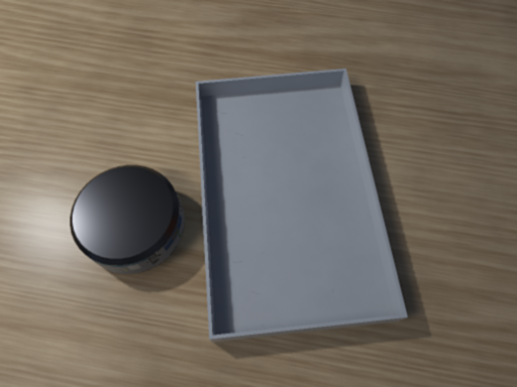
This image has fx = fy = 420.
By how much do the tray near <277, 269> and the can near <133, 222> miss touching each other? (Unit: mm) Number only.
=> 17
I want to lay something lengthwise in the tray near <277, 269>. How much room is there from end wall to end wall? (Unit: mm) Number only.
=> 226
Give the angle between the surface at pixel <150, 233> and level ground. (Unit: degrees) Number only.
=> 0
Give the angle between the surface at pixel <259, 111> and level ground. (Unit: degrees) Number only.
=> 0
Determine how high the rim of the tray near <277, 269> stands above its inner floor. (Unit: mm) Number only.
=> 20
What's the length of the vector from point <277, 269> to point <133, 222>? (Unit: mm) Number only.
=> 118
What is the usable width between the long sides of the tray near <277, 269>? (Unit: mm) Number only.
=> 138
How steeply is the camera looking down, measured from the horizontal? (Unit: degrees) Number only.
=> 65
